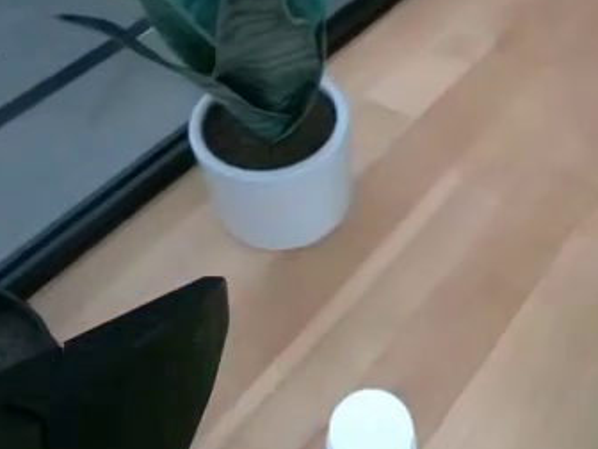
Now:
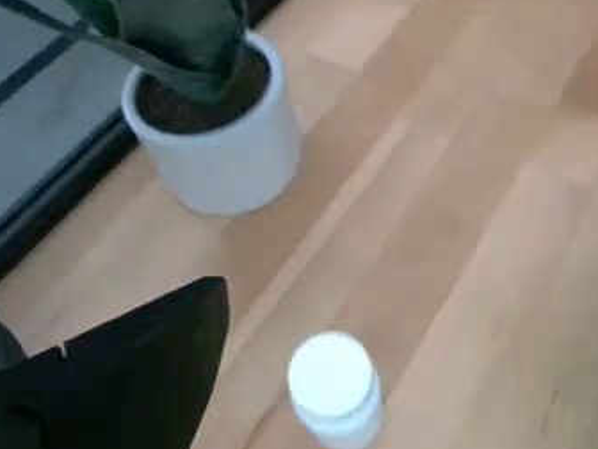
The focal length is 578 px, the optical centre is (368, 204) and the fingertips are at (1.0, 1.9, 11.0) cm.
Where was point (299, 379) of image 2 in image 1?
[339, 432]
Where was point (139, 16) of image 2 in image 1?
[234, 59]
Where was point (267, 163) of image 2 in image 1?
[321, 205]
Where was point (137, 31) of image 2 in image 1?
[228, 71]
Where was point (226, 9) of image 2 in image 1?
[313, 58]
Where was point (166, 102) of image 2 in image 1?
[231, 133]
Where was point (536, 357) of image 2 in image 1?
[569, 435]
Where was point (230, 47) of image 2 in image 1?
[305, 90]
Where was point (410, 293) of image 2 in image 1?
[448, 352]
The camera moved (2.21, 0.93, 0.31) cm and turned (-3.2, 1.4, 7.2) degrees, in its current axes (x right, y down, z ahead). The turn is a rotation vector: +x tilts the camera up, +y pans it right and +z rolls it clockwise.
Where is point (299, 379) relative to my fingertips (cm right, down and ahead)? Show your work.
In image 1: (339, 432)
Lens distortion: small
Without the rotation = (339, 432) rotated by (3.2, -1.4, -7.2) degrees = (352, 398)
Disparity in x = 352 - 299 = 53 px
Pixels from centre = 352 - 368 = -16 px
Depth = (focal length × move right - pixels from centre × move ahead) / disparity = (578 × 2.21 - (-16) × 0.31) / 53 = (1277.38 - (-4.96)) / 53 = 1282.34 / 53 = 24.2 cm
Right of the camera = (x - centre x) × depth / focal length = (299 - 368) × 24.2 / 578 = -2.9 cm
Down from the camera = (y - centre y) × depth / focal length = (379 - 204) × 24.2 / 578 = 7.3 cm
From the fingertips = (right, down, depth) - fingertips = (-2.9, 7.3, 24.2) - (1.0, 1.9, 11.0) = (-3.9, 5.4, 13.2) cm
If I closed now, would that point be between the fingertips? no
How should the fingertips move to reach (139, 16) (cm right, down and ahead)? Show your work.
In image 1: (234, 59)
Lens distortion: small
Without the rotation = (234, 59) rotated by (3.2, -1.4, -7.2) degrees = (197, 43)
Disparity in x = 197 - 139 = 58 px
Pixels from centre = 197 - 368 = -171 px
Depth = (focal length × move right - pixels from centre × move ahead) / disparity = (578 × 2.21 - (-171) × 0.31) / 58 = (1277.38 - (-53.01)) / 58 = 1330.39 / 58 = 22.9 cm
Right of the camera = (x - centre x) × depth / focal length = (139 - 368) × 22.9 / 578 = -9.1 cm
Down from the camera = (y - centre y) × depth / focal length = (16 - 204) × 22.9 / 578 = -7.4 cm
From the fingertips = (right, down, depth) - fingertips = (-9.1, -7.4, 22.9) - (1.0, 1.9, 11.0) = (-10.1, -9.3, 11.9) cm
If I closed now, would that point be between the fingertips? no
